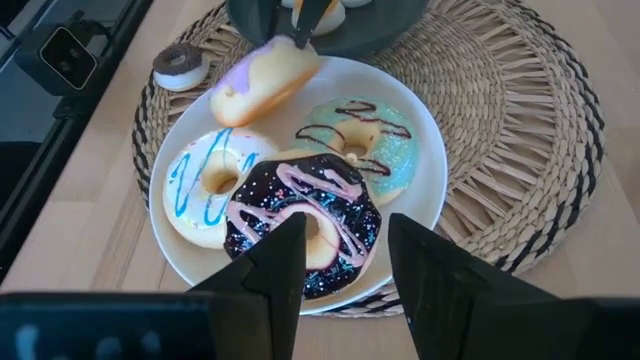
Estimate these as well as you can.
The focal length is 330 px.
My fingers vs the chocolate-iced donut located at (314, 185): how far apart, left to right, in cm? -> Left 1.2 cm
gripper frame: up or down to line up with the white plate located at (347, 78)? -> Up
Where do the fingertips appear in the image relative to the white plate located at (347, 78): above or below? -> Below
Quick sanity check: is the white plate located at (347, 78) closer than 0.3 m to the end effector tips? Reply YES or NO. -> YES
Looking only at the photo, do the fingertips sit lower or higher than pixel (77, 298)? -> Higher
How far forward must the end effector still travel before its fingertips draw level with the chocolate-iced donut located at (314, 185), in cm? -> 4.6 cm
